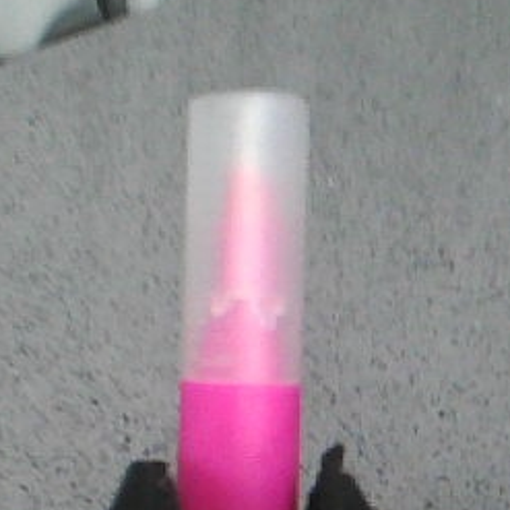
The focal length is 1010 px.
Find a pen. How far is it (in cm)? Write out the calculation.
Pixel: (240, 399)
Opposite edges: (180, 440), (297, 444)
Size in pixels = sqrt((297 - 180)^2 + (444 - 440)^2) = 117 px
True size: about 1.3 cm
Depth = focal length * true size / size in pixels = 1010 * 1.3 / 117 = 11.2 cm
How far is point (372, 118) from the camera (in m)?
0.459
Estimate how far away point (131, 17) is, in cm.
51.0
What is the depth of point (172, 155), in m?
0.436
